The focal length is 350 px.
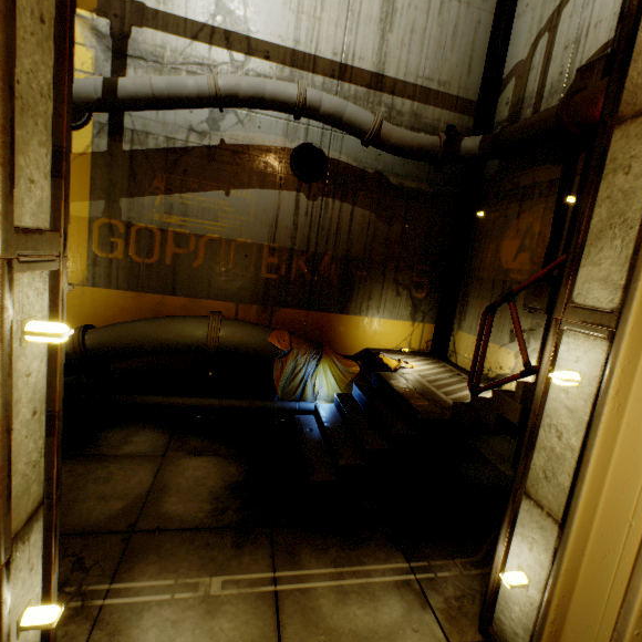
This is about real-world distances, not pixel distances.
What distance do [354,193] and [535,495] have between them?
6910mm

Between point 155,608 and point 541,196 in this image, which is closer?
point 155,608

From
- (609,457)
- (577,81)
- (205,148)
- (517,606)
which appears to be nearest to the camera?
(609,457)

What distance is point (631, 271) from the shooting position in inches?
89.0

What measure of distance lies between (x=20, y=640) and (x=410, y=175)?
29.6 feet

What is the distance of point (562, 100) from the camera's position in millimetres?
5086

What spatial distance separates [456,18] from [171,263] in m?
8.43

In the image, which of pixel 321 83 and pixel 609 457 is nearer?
pixel 609 457

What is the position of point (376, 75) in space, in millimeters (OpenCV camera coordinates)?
(1248, -5440, 7726)

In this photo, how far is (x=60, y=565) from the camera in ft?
11.4

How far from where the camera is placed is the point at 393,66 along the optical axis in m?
7.75

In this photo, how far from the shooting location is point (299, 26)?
7.25 meters

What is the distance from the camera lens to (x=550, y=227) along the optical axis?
6.11 metres

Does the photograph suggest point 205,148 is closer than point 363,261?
Yes

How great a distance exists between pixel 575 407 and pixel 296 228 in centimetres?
656

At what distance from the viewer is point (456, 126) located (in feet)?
27.2

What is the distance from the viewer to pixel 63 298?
2.09 m

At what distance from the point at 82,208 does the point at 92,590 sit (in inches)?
262

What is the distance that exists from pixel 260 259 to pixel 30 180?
630 centimetres

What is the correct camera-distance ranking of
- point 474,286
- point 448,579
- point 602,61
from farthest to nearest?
point 474,286
point 602,61
point 448,579

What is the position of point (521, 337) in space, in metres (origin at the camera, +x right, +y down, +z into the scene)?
(2.43, 0.19, 4.20)

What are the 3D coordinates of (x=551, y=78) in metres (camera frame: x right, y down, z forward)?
(4.30, -4.53, 6.39)

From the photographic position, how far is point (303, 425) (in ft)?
21.0
